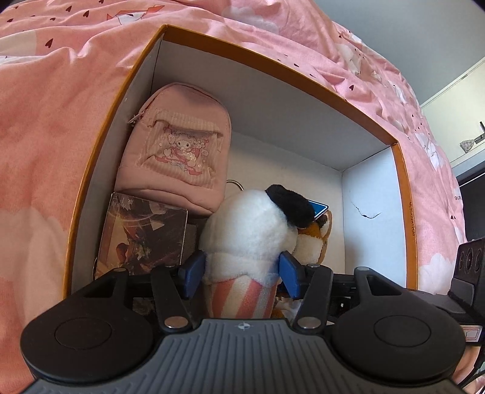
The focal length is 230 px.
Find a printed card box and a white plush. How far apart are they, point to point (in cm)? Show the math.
Printed card box: pixel (145, 233), depth ≈ 13.6 cm
White plush: pixel (249, 230), depth ≈ 13.7 cm
Gap across the image ≈ 6.7 cm
Depth gap = 13.7 - 13.6 = 0.1 cm
Distance = sqrt(gap across the image^2 + depth gap^2) = sqrt(6.7^2 + 0.1^2) = 6.7 cm
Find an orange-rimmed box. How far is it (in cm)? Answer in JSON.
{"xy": [272, 65], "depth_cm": 16.7}
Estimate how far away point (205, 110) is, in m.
0.183
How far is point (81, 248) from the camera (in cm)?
8.3
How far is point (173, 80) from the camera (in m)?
0.183
